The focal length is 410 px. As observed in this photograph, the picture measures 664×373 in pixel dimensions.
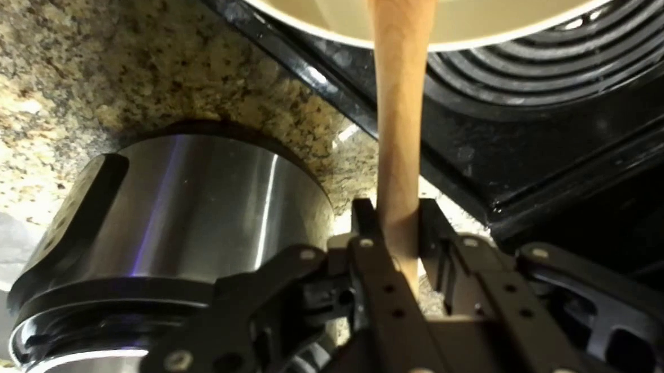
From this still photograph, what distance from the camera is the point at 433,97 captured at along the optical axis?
297 millimetres

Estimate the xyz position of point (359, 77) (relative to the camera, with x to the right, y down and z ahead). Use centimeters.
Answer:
(1.9, -7.6, 28.8)

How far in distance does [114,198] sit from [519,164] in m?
0.317

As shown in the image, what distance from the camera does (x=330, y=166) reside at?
1.375ft

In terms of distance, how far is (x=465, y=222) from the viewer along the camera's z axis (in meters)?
0.487

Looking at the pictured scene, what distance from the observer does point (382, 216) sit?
16.0cm

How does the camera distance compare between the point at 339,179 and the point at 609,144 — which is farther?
the point at 339,179

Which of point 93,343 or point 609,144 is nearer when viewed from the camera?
point 93,343

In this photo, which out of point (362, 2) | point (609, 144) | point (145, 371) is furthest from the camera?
point (609, 144)

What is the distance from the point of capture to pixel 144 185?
29.9 centimetres

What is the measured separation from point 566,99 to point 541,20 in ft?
0.375

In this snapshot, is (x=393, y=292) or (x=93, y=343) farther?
(x=93, y=343)

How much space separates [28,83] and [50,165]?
0.099 m

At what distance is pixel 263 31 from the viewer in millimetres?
255

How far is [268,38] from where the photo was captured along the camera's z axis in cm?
25.8

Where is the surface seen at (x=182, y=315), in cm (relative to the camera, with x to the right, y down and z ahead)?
(-8.8, 7.6, 24.1)

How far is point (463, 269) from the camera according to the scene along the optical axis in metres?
0.116

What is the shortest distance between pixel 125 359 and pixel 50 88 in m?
0.243

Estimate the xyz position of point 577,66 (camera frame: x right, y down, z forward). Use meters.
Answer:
(0.157, -0.077, 0.269)

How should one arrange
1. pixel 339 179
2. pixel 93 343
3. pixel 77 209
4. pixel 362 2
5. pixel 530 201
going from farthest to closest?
1. pixel 339 179
2. pixel 530 201
3. pixel 77 209
4. pixel 93 343
5. pixel 362 2

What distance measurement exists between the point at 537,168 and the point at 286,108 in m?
0.220

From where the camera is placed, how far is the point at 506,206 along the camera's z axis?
0.376m

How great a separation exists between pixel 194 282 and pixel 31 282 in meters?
0.111
